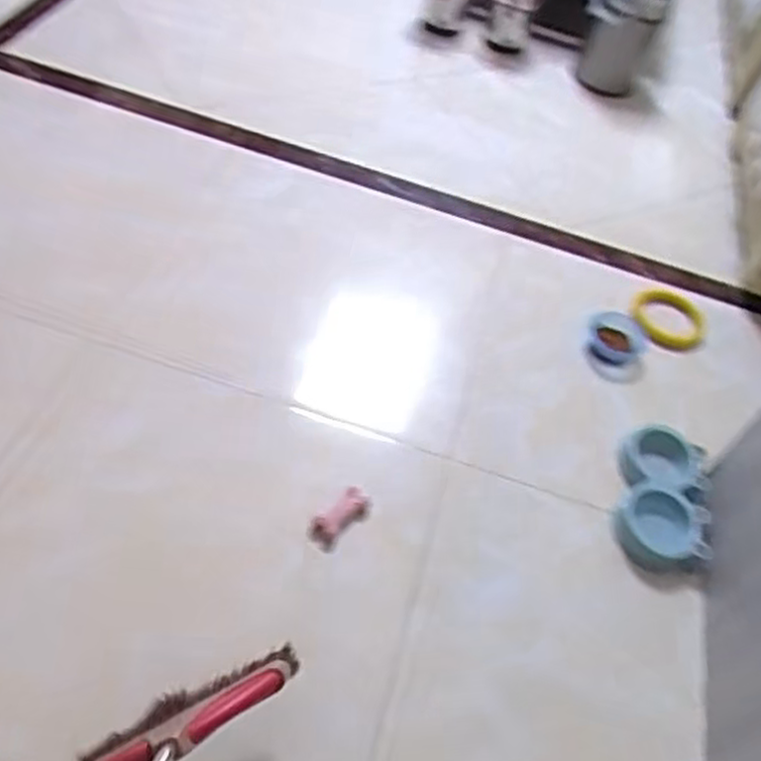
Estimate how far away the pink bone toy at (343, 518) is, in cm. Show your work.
Opposite edges: (313, 541), (364, 494)
True size ≈ 13.5 cm
Size in pixels = √((364 - 313)² + (541 - 494)²) = 69 px
Focal length ≈ 770 px
Depth = focal length · true size / size in pixels = 770 · 13.5 / 69 = 150.7 cm
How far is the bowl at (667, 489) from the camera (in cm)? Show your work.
Opposite edges: (661, 424), (661, 572)
True size ≈ 30.3 cm
Size in pixels = 572 - 424 = 148 px
Depth = focal length · true size / size in pixels = 770 · 30.3 / 148 = 157.6 cm
